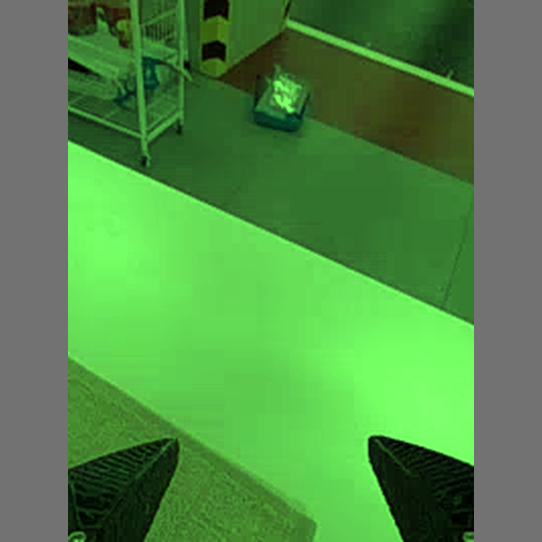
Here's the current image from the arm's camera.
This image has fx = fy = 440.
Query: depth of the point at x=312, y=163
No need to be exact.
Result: About 1.8m.
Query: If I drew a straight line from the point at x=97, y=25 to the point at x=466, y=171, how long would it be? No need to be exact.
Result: About 1.6m.
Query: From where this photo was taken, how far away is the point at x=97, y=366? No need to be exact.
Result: About 0.3m.
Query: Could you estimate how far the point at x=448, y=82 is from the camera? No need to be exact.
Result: About 2.5m.
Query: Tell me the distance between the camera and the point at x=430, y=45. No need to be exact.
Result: About 2.8m.
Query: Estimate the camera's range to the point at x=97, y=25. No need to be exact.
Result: About 1.5m.
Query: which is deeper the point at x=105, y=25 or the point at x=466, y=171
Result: The point at x=466, y=171.
